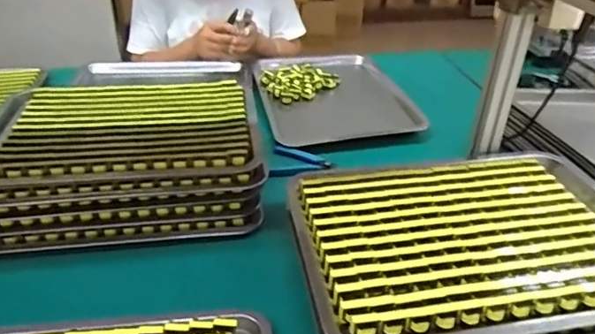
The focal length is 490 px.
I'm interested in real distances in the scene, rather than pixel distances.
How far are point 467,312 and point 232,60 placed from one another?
0.86m

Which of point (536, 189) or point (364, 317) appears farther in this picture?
point (536, 189)

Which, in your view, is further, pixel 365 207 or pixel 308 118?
pixel 308 118

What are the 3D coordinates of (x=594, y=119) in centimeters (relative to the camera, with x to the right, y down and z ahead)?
(51.5, -8.2, 85.8)

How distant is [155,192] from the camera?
24.77 inches

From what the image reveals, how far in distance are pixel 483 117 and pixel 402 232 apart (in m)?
0.24

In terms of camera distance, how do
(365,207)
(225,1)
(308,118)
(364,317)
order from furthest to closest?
(225,1)
(308,118)
(365,207)
(364,317)

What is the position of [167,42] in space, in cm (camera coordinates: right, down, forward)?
(-33.9, -32.2, 128.0)

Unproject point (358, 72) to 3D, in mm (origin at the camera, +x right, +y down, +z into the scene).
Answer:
(140, -216, 1136)

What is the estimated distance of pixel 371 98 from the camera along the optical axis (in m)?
1.13

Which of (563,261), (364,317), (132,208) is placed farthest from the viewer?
(132,208)

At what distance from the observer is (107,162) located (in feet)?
1.98

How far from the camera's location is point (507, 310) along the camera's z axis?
44.8 cm

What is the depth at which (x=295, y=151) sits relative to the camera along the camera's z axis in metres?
0.87

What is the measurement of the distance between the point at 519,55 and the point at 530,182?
0.16 meters

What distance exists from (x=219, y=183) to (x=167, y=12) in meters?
0.76

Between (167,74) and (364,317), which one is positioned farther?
(167,74)

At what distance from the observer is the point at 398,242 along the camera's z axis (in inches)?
20.47

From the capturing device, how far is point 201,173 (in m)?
0.62

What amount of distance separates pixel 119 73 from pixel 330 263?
820 mm

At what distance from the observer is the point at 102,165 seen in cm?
60.3

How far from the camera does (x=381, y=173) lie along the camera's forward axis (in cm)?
63.3

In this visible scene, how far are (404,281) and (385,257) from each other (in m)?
0.04
